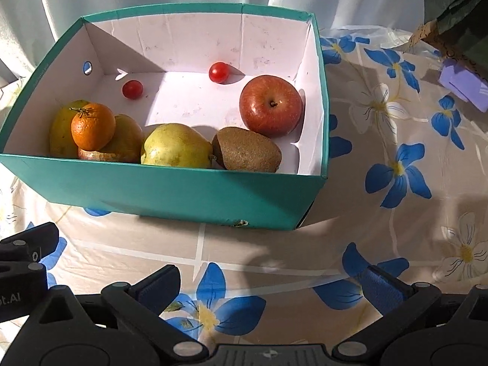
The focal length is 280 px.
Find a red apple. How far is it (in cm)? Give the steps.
Pixel: (271, 105)
Edges: (240, 94), (300, 117)
Span in pixels = √((300 − 240)² + (117 − 94)²) = 64 px
True span ≈ 6.4 cm
Distance = focal length × true span ÷ span in pixels = 280 × 6.4 ÷ 64 = 28.0 cm
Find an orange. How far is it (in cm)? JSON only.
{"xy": [93, 125], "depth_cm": 18.8}
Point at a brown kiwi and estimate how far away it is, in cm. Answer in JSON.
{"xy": [238, 148], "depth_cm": 25.3}
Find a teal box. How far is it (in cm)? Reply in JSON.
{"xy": [167, 48], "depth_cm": 29.3}
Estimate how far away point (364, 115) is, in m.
0.33
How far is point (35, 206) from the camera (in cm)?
24.3
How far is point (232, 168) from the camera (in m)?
0.26
